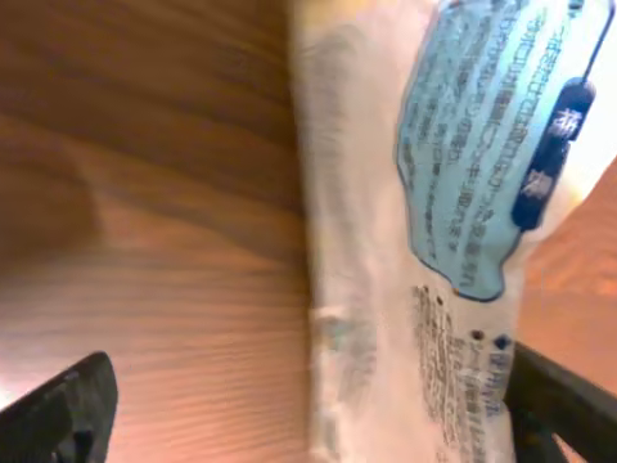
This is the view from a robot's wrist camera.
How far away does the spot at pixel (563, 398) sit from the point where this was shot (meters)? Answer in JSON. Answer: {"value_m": 0.073}
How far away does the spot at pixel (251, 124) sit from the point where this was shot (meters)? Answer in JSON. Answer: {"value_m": 0.161}
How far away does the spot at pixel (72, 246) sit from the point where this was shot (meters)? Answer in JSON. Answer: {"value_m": 0.125}
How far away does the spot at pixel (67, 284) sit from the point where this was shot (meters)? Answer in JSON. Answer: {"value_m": 0.125}
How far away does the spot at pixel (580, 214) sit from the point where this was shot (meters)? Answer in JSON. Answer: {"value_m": 0.373}
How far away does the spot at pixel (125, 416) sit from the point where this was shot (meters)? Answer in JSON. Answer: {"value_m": 0.140}
